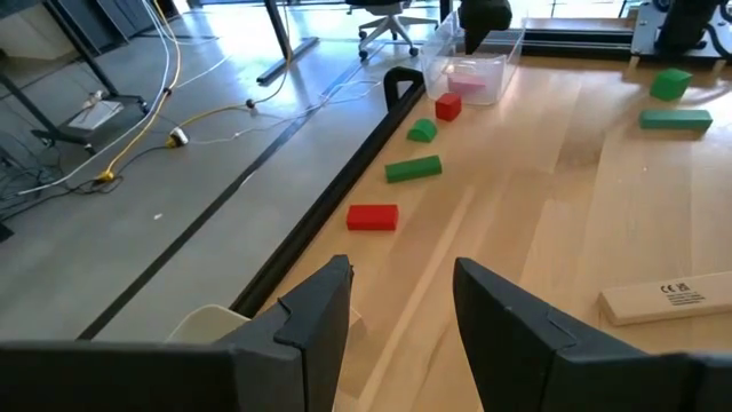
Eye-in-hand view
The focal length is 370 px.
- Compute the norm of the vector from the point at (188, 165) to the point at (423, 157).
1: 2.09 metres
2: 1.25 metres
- 1
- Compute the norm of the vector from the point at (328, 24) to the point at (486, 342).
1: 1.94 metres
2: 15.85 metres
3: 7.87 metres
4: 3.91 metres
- 4
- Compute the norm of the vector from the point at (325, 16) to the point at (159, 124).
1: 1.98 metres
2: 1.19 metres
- 1
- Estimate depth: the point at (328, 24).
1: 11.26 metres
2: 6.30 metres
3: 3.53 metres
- 3
